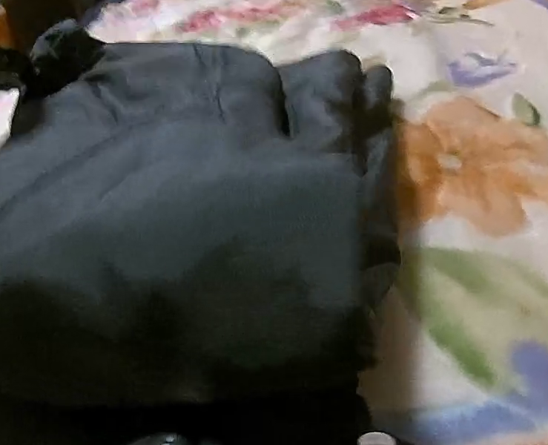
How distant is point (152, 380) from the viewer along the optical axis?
10.2cm

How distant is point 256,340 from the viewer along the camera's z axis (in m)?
0.098

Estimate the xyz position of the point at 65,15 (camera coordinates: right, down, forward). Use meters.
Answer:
(-0.729, -0.724, 1.405)

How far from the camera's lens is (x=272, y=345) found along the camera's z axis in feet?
0.319

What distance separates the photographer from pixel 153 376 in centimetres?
10.1

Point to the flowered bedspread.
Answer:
[533,195]

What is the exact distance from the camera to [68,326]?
10.0 centimetres

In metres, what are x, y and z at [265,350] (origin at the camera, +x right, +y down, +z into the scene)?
(-0.002, 0.027, 0.097)

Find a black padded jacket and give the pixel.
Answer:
[125,210]

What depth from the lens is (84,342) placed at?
0.331 feet

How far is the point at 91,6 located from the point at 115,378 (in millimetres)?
1864

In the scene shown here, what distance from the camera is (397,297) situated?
17.2 centimetres

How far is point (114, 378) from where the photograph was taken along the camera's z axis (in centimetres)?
10.3
